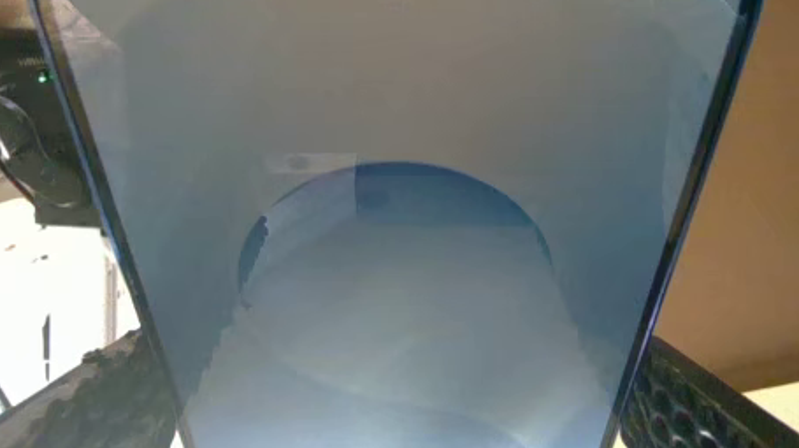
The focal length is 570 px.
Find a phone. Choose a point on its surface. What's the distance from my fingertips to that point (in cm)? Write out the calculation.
Where the fingertips would meet: at (404, 363), depth ~ 9.5 cm
Phone: at (395, 97), depth ~ 6.5 cm
Forward = object depth - fingertip depth = 6.5 - 9.5 = -3.0 cm
Right of the fingertips ~ -0.1 cm
Down from the fingertips ~ -4.1 cm
Distance = sqrt(forward**2 + right**2 + down**2) = sqrt((-3.0)**2 + (-0.1)**2 + (-4.1)**2) = 5.1 cm
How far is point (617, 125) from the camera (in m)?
0.067
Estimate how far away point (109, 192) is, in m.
0.070
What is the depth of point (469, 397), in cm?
8.8
